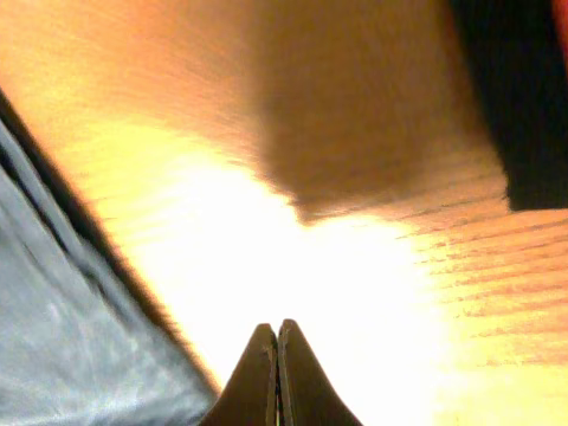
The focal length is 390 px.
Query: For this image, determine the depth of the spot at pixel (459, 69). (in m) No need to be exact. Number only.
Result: 0.10
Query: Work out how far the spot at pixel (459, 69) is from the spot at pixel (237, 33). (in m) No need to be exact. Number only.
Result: 0.06
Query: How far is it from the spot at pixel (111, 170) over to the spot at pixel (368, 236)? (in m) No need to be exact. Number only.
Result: 0.08
